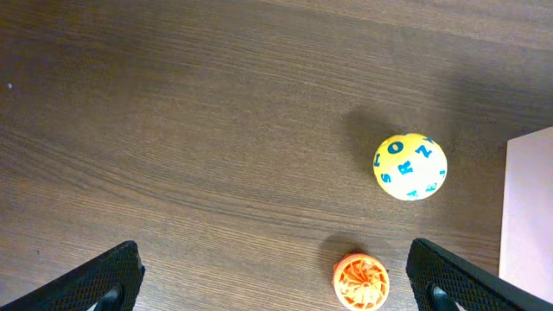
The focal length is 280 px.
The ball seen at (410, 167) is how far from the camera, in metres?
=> Around 0.248 m.
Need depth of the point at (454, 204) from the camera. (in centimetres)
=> Around 30.3 cm.
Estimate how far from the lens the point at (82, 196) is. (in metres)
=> Around 0.313 m.
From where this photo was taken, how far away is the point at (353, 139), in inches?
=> Around 12.6 in.
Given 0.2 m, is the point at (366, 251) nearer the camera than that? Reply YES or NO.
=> NO.
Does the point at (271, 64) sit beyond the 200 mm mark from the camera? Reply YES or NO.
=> YES.
